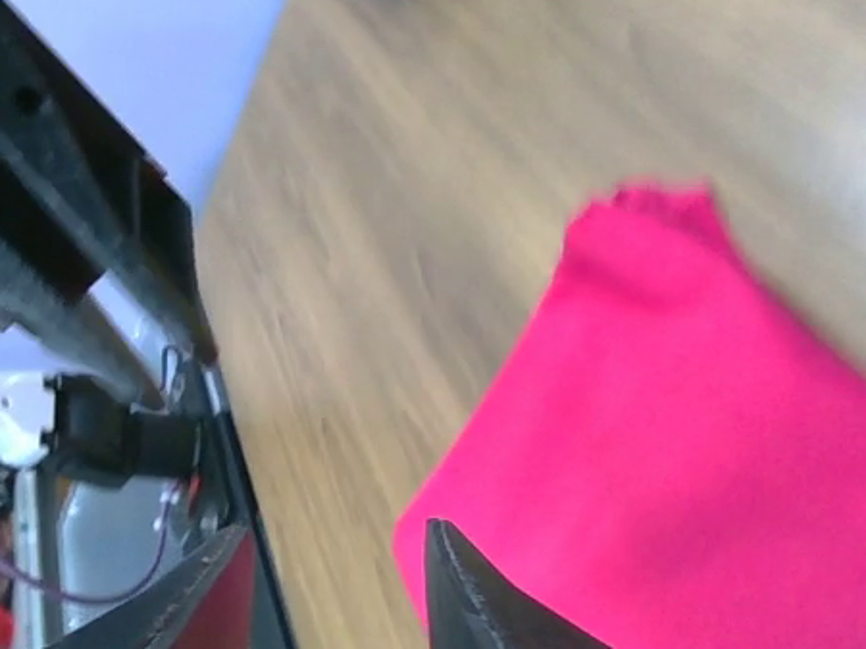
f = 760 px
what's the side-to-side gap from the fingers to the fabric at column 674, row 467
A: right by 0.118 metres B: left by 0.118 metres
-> A: right by 0.118 metres
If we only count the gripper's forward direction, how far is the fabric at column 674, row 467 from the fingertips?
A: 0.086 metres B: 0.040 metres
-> A: 0.086 metres
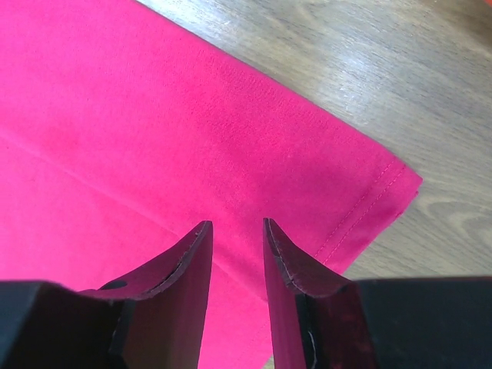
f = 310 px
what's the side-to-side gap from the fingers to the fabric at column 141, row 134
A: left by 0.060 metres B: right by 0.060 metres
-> A: left by 0.060 metres
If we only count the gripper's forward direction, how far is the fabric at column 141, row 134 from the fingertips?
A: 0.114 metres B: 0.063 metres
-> B: 0.063 metres
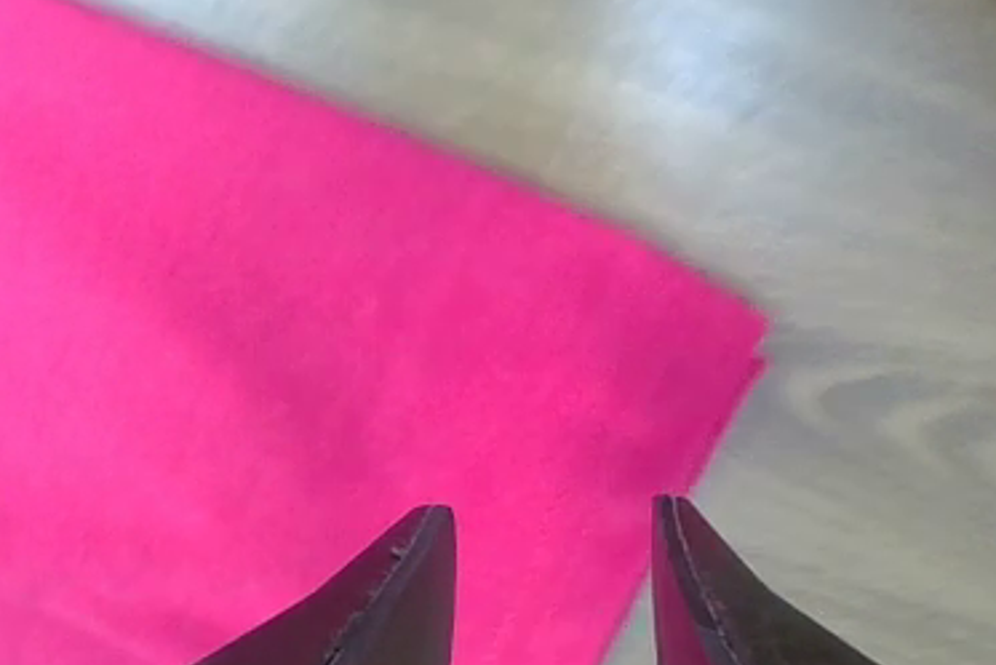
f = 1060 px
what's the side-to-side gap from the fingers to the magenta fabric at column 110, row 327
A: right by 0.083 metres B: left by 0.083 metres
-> B: left by 0.083 metres
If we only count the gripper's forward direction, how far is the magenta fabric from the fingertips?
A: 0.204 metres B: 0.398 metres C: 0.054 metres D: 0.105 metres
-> C: 0.054 metres
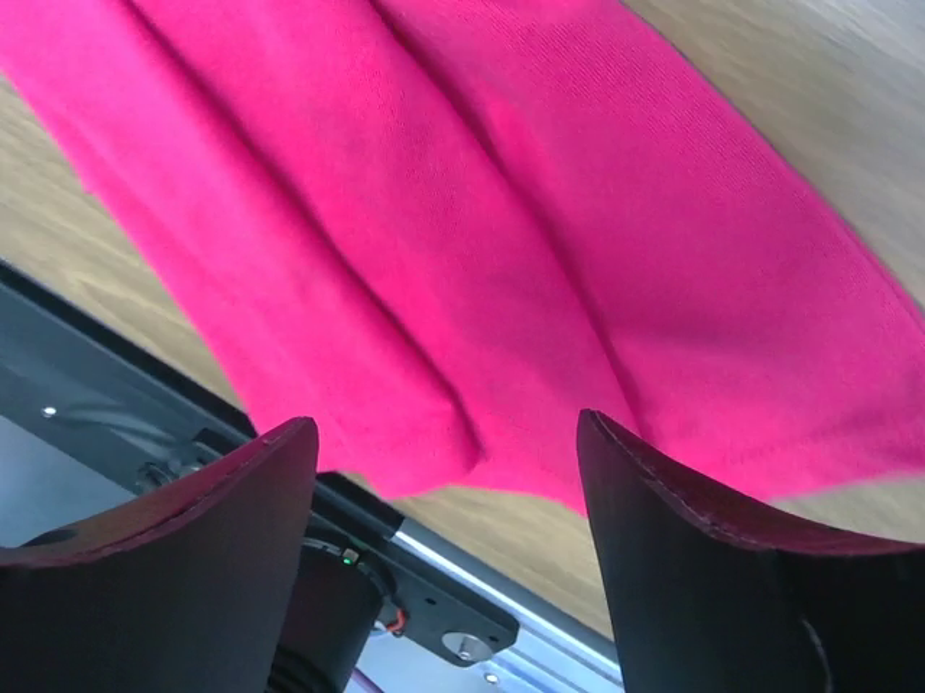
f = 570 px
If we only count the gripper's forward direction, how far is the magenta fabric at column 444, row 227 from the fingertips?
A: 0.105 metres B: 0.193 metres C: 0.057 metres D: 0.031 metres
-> C: 0.057 metres
